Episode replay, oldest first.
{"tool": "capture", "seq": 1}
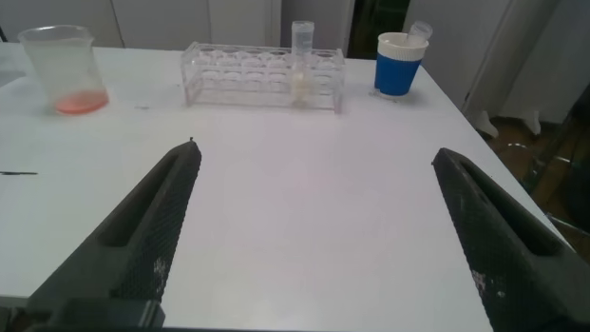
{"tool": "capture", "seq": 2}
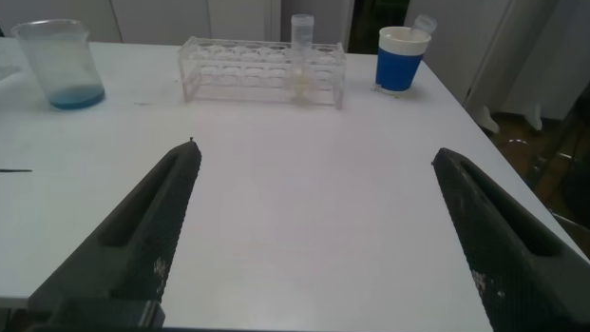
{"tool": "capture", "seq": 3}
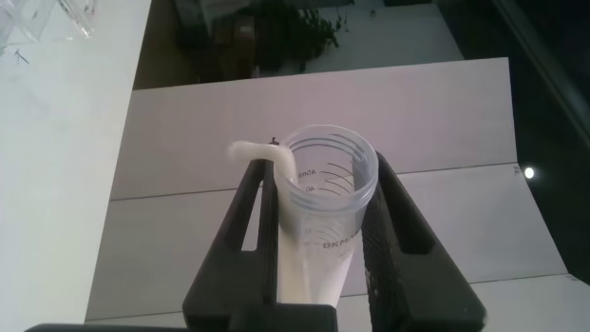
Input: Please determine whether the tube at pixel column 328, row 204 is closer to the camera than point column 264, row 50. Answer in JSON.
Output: {"value": true}
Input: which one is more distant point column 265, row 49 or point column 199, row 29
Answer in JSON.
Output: {"value": "point column 265, row 49"}
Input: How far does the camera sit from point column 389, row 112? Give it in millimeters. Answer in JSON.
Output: {"value_mm": 1175}
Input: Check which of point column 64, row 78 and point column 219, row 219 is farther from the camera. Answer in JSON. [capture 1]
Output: {"value": "point column 64, row 78"}
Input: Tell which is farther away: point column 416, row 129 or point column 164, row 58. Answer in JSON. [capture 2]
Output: {"value": "point column 164, row 58"}
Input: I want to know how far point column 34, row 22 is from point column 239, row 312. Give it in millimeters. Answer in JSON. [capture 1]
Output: {"value_mm": 1551}
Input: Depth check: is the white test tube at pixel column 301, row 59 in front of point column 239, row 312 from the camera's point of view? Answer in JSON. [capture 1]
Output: {"value": false}
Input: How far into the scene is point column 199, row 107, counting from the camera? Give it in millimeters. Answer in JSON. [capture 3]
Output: {"value_mm": 1151}
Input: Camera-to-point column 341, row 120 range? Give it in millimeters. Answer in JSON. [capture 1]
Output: {"value_mm": 457}
